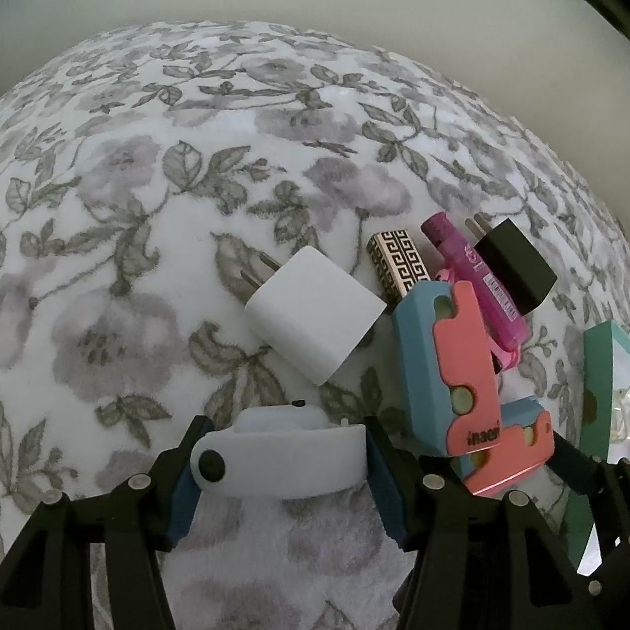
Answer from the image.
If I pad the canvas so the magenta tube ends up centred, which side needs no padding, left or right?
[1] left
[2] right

[1] left

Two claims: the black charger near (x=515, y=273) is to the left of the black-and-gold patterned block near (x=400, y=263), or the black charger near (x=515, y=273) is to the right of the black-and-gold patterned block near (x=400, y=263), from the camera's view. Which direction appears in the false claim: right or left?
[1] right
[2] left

[2] left

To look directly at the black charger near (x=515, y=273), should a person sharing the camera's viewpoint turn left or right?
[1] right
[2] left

[1] right

